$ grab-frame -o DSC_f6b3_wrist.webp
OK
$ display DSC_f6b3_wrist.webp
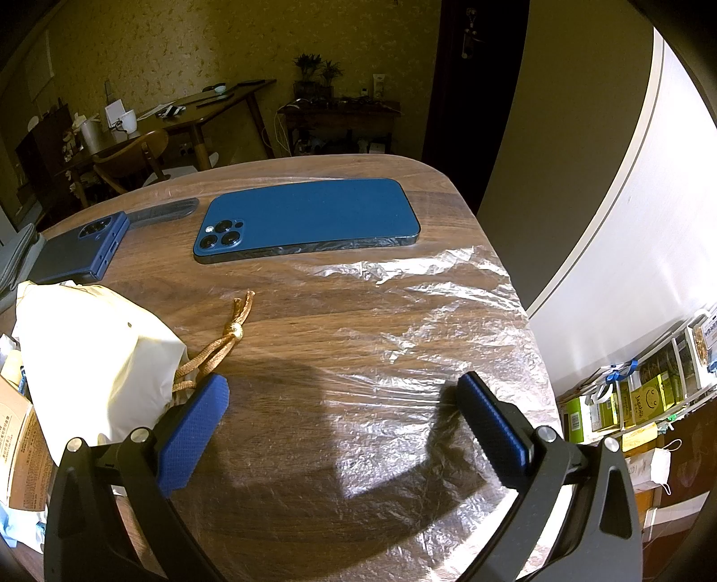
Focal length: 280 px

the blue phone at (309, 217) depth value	167 mm
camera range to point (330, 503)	84 mm
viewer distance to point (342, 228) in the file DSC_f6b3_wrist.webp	162 mm
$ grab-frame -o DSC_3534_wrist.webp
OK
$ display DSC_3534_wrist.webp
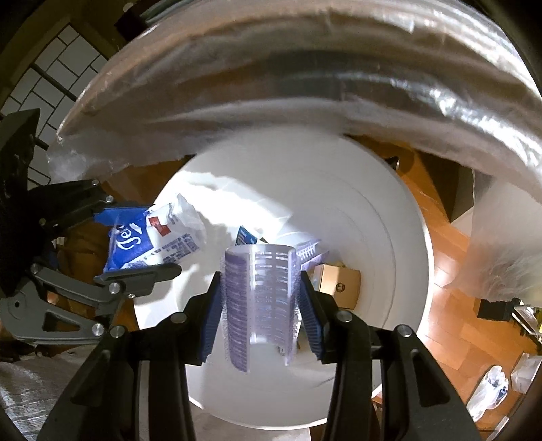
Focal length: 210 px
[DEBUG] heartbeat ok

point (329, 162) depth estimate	169 mm
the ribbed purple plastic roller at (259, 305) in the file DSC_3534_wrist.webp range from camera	98 mm
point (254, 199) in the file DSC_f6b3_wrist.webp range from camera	181 mm
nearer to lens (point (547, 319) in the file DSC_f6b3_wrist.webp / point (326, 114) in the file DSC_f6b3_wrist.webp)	Point (547, 319) in the file DSC_f6b3_wrist.webp
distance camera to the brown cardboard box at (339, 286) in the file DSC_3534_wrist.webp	241 mm
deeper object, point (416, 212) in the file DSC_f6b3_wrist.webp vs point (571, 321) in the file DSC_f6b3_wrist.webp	Point (571, 321) in the file DSC_f6b3_wrist.webp
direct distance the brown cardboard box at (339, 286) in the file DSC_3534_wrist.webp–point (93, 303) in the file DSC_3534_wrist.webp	250 mm
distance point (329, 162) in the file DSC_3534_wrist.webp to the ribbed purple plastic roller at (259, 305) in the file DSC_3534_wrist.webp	133 mm
